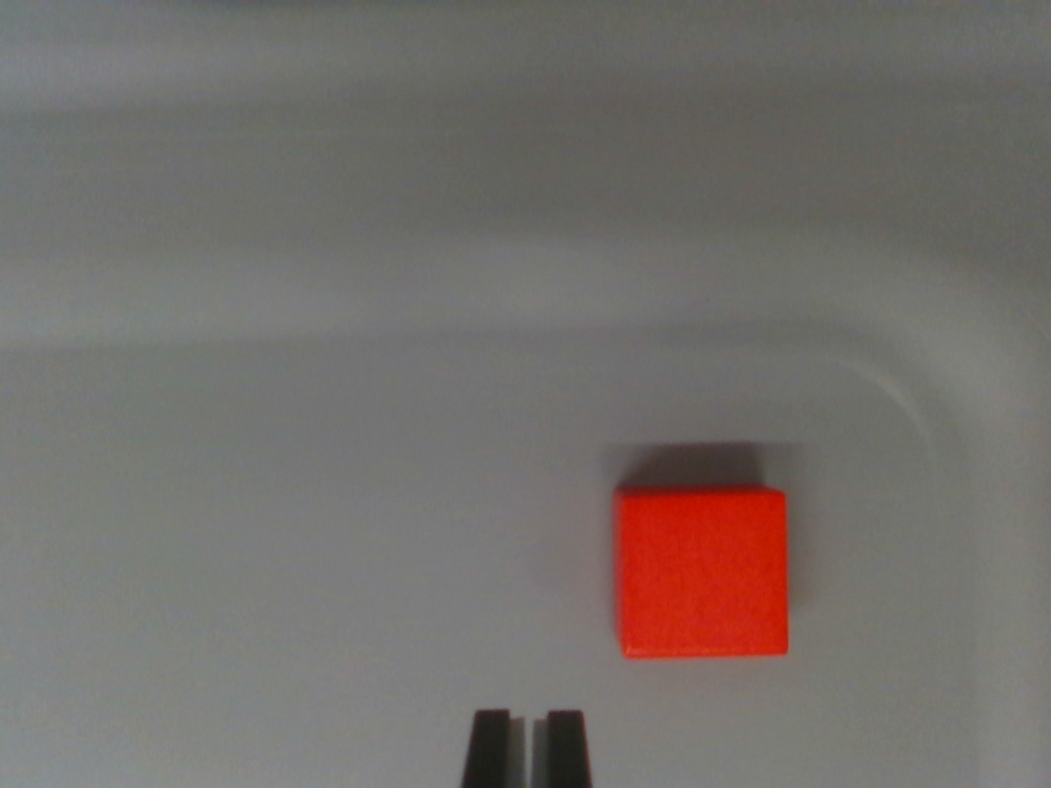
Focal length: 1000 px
Question: So how far away from us is the red block near (702, 550) in this picture? (Unit: centimetres) Leave out the unit.
Answer: 26.9

Question: Ignore everything else; how wide is the red block near (702, 550)? (Unit: centimetres) Leave out the unit.
Answer: 4.5

